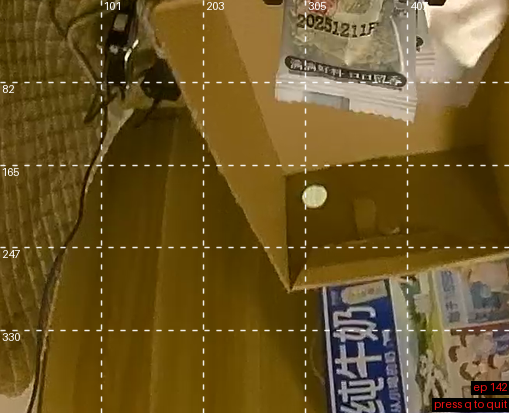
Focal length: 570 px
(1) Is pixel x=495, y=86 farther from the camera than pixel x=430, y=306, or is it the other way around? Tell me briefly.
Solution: It's pixel x=430, y=306.
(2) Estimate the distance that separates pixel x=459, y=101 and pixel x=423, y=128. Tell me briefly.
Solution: 6.9cm or so.
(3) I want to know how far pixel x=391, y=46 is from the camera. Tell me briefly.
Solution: That's 13.5cm.
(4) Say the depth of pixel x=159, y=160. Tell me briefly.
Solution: Approximately 106.6cm.
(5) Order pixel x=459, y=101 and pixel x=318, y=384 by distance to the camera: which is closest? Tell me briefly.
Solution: Pixel x=459, y=101 is the nearer one.
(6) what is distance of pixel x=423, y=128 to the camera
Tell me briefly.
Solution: It's roughly 52.9cm from the lens.
